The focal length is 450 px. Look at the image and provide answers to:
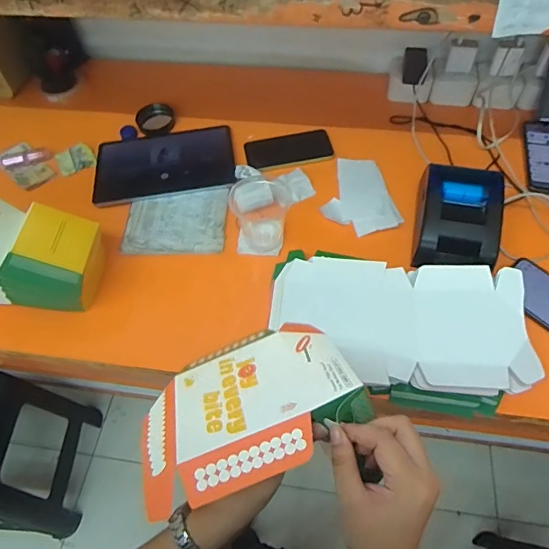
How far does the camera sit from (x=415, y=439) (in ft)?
1.055

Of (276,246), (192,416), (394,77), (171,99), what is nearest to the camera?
(192,416)

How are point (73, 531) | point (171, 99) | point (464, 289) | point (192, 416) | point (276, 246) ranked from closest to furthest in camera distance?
point (192, 416)
point (464, 289)
point (276, 246)
point (171, 99)
point (73, 531)

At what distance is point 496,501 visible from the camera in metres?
1.224

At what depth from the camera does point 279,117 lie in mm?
1061

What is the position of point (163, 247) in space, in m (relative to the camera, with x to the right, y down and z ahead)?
(-0.175, -0.043, 0.707)

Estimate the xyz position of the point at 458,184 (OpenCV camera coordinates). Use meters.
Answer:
(0.270, -0.132, 0.660)

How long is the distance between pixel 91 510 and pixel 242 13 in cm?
134.1

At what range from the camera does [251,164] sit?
79.7cm

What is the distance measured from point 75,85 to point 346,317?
2.469 feet

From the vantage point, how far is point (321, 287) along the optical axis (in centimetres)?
63.1

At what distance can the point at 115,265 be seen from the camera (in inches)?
28.00

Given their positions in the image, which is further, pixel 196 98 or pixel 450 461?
pixel 450 461

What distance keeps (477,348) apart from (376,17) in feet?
1.381

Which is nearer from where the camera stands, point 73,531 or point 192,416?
point 192,416

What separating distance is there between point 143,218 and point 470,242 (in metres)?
0.507

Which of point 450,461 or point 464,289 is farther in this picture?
point 450,461

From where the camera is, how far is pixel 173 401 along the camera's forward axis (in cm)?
39.6

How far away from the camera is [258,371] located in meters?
0.394

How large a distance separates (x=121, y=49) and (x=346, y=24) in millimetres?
680

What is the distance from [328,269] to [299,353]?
25.6 cm

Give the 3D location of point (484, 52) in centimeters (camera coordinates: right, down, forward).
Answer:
(39.9, -42.1, 85.2)

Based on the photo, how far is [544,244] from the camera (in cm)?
69.8
